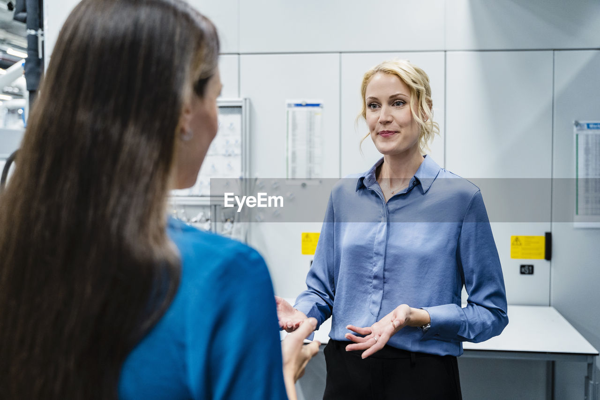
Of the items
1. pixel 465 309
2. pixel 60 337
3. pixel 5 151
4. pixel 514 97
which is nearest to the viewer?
pixel 60 337

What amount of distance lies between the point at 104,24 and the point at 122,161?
5.8 inches

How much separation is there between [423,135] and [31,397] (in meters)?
1.22

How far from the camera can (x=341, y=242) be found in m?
1.35

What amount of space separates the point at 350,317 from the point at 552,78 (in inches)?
74.7

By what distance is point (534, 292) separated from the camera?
2.37 m

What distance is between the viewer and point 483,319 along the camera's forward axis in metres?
1.18

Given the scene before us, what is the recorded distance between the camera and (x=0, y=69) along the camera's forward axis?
3584 mm

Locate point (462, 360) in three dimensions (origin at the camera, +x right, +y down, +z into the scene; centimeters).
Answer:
(93, 92, 243)

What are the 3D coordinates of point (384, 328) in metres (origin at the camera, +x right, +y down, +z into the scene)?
(0.21, 0.32, 1.07)

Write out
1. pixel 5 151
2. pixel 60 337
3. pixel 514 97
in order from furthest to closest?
pixel 514 97 → pixel 5 151 → pixel 60 337

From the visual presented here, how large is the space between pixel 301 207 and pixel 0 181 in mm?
1505

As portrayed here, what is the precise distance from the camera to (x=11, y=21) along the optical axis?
3746 mm

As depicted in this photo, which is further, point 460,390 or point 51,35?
point 51,35

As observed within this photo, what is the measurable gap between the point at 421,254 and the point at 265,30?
180 cm

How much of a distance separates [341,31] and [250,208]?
1.15 meters

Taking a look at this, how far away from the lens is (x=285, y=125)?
2.49 metres

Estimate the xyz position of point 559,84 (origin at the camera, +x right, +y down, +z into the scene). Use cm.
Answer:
(142, -63, 232)

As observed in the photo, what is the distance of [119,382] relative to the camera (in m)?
0.44

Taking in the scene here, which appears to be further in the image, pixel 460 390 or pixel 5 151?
pixel 5 151

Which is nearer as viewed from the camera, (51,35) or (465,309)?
(465,309)

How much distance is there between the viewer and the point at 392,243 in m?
1.26

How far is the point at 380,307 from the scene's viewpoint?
1241mm
